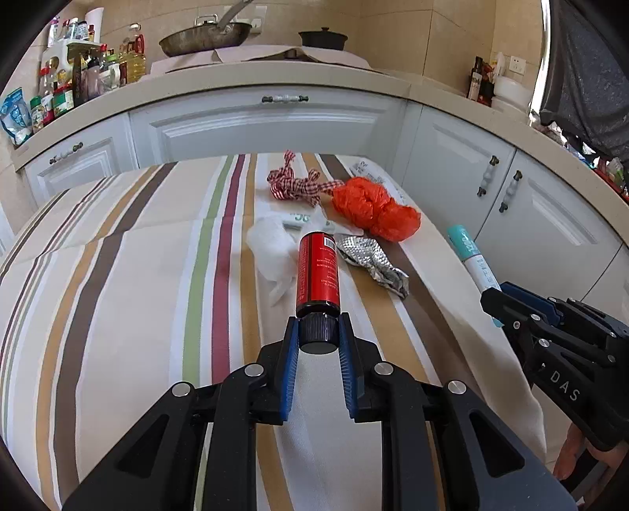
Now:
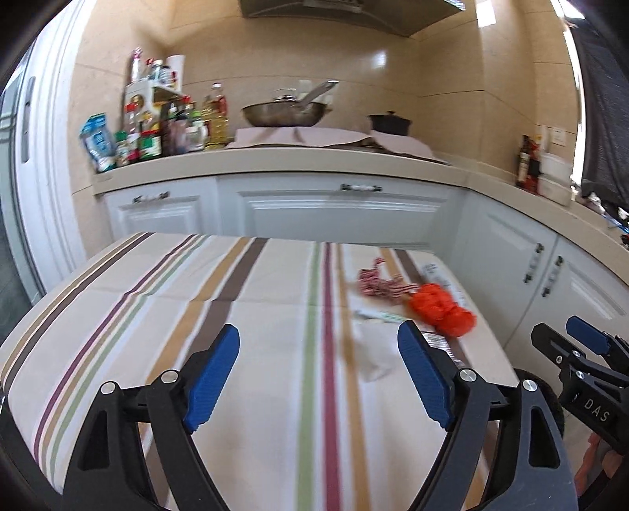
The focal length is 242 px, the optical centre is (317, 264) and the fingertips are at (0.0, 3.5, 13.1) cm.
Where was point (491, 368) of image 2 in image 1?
[448, 282]
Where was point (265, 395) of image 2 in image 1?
[144, 338]
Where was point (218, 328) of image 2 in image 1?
[108, 267]
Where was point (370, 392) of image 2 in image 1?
[272, 315]
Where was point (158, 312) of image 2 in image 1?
[59, 266]
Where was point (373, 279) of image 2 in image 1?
[283, 178]
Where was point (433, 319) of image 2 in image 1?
[362, 219]
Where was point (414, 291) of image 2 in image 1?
[335, 187]
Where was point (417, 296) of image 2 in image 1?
[338, 191]
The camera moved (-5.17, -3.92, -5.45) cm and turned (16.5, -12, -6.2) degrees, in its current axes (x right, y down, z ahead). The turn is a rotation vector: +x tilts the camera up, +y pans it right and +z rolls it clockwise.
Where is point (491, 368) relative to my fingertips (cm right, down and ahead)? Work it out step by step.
Same point in image 1: (448, 282)
Lens distortion: too large to triangulate
Depth by eye ≈ 20.8 cm
Right of the camera ≈ 20.4 cm
Down from the camera ≈ 12.3 cm
Offset = (right, down, depth) - fingertips = (20.4, 12.3, 20.8) - (0.0, 3.5, 13.1) = (20.4, 8.8, 7.7) cm
If I closed now, would that point be between the fingertips? no
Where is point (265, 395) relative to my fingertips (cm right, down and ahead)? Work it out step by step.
Same point in image 1: (144, 338)
Lens distortion: too large to triangulate
Depth by eye ≈ 19.0 cm
Right of the camera ≈ -4.7 cm
Down from the camera ≈ 11.8 cm
Offset = (right, down, depth) - fingertips = (-4.7, 11.8, 19.0) - (0.0, 3.5, 13.1) = (-4.7, 8.3, 5.9) cm
If I closed now, would that point be between the fingertips? no
